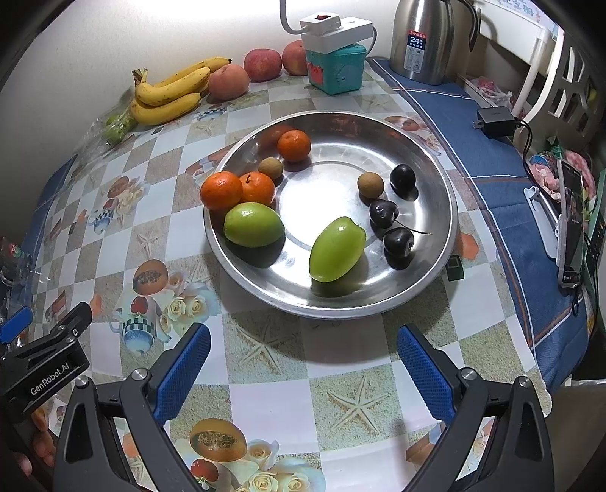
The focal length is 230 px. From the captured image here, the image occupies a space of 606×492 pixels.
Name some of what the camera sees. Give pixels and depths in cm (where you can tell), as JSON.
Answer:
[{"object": "steel kettle", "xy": [422, 38]}, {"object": "power strip", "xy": [339, 36]}, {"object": "round steel plate", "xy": [424, 159], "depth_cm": 20.2}]

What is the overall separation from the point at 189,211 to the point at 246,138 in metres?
0.103

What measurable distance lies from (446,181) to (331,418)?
0.763ft

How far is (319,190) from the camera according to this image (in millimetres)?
229

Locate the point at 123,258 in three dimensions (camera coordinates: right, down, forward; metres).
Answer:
(-0.219, -0.002, 0.223)

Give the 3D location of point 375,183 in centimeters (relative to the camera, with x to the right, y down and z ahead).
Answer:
(6.9, -7.2, 20.2)

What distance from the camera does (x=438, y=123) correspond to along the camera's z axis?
26.5cm

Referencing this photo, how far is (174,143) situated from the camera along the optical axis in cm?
28.7

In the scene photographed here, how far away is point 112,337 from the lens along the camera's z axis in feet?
0.609

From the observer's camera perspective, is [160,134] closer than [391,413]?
No

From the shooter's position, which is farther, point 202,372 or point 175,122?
point 175,122

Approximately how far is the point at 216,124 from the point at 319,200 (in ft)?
0.714

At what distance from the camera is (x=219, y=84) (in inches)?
11.23

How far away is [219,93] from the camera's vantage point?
11.83 inches

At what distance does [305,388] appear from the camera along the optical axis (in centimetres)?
16.1

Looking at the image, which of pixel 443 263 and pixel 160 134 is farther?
pixel 160 134

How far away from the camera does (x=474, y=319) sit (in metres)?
0.165

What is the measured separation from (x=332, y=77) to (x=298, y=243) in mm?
273
